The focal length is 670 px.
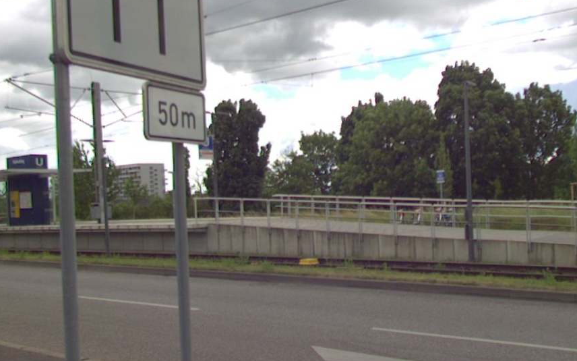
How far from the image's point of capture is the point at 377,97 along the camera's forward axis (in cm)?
5131

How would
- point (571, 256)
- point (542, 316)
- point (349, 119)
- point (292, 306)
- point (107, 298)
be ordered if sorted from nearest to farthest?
point (542, 316), point (292, 306), point (107, 298), point (571, 256), point (349, 119)

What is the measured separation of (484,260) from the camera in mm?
17658

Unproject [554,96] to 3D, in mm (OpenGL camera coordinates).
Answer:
(18897, 5742, -47613)

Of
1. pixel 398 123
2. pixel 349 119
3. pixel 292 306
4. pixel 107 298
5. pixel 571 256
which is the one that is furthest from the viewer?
pixel 349 119

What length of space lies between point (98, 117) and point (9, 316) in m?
22.5

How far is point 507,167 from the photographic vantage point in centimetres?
4375

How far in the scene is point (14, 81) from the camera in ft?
93.7

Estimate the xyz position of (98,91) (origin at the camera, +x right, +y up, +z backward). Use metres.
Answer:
(-8.80, 4.01, -31.48)

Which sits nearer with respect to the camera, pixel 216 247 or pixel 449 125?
pixel 216 247

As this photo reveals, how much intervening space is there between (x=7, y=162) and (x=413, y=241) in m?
25.2

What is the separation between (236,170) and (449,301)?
178ft

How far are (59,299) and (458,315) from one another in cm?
666

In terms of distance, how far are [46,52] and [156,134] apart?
844mm

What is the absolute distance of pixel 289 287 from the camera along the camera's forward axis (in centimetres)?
1245

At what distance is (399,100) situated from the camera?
49547mm

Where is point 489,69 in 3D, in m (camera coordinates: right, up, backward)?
(13.76, 7.39, -46.08)

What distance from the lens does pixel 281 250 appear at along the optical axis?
72.3 feet

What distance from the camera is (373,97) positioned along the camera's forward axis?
51.5m

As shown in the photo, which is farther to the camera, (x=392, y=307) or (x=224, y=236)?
(x=224, y=236)

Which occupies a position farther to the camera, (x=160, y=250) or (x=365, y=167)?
(x=365, y=167)

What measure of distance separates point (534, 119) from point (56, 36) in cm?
4651

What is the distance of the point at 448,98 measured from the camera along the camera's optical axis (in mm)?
43378
